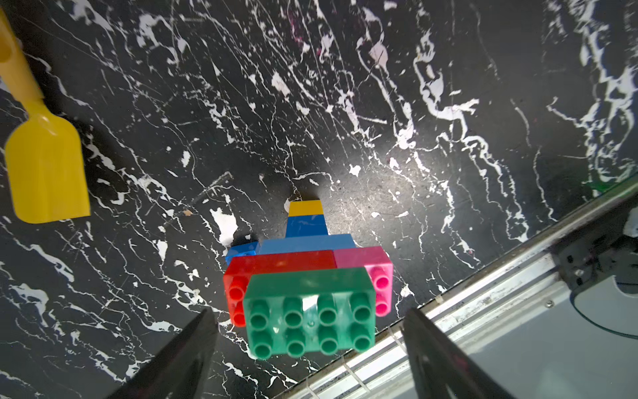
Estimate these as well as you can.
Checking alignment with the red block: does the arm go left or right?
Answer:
left
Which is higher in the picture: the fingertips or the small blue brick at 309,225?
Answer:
the small blue brick at 309,225
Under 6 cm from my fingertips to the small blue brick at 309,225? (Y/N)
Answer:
N
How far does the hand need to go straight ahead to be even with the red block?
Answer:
4 cm
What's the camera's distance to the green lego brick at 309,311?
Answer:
10 cm
